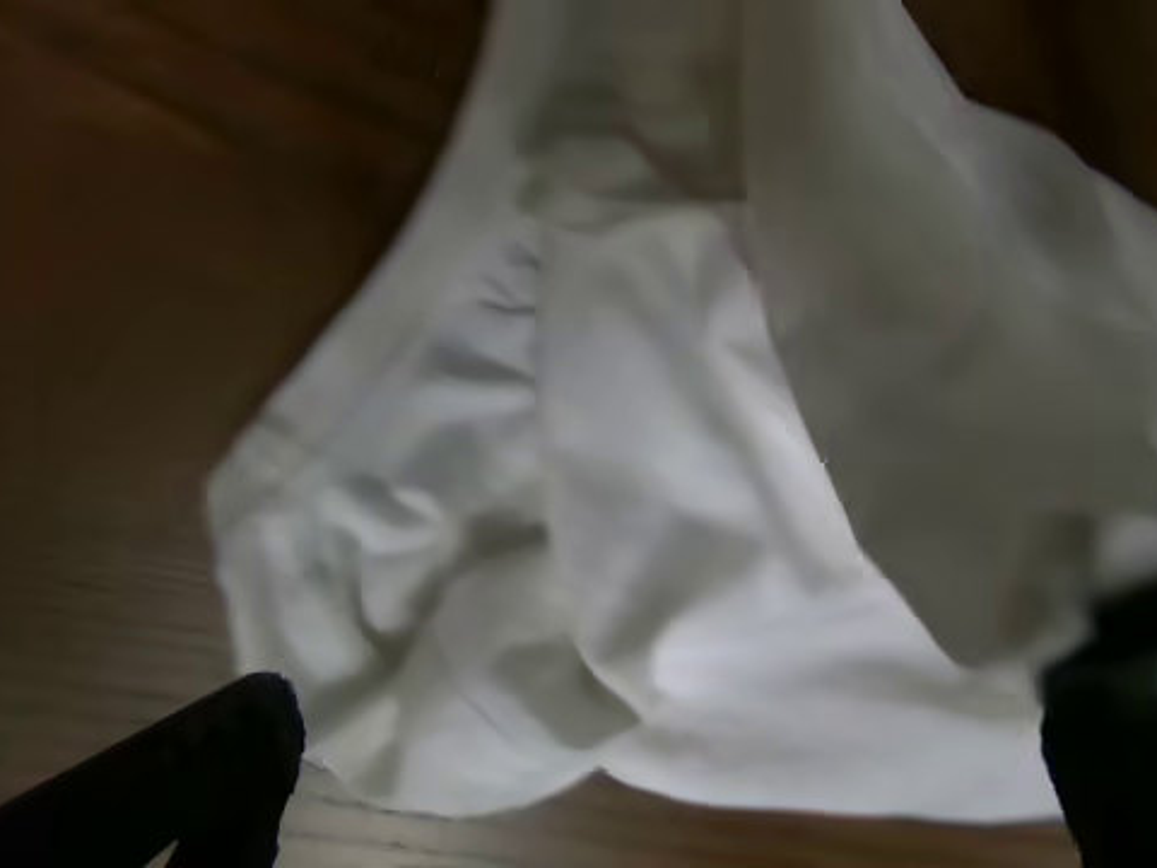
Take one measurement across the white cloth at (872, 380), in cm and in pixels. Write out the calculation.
Real span ≈ 24.2 cm
Edge pixels: (634, 783), (1024, 125)
Apparent span = √((1024 − 634)² + (783 − 125)²) = 765 px
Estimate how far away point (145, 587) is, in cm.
19.4
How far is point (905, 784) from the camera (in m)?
0.25
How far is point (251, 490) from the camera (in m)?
0.18
